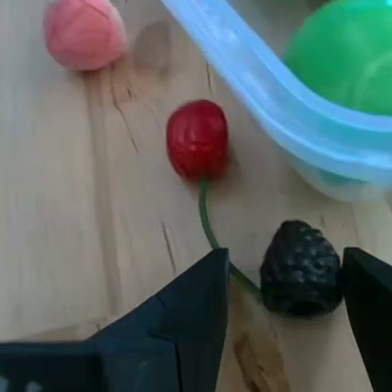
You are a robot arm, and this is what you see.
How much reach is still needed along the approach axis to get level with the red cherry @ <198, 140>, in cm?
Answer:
For the fingertips to be even with the red cherry @ <198, 140>, the arm must advance 2.0 cm.
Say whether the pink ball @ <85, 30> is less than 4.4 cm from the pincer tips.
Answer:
No
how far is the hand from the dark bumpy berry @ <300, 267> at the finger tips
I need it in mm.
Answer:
From the fingertips, the distance to the dark bumpy berry @ <300, 267> comes to 7 mm.
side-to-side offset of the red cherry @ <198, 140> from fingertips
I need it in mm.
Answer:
The lateral move that lines the hand up with the red cherry @ <198, 140> is 27 mm to the left.
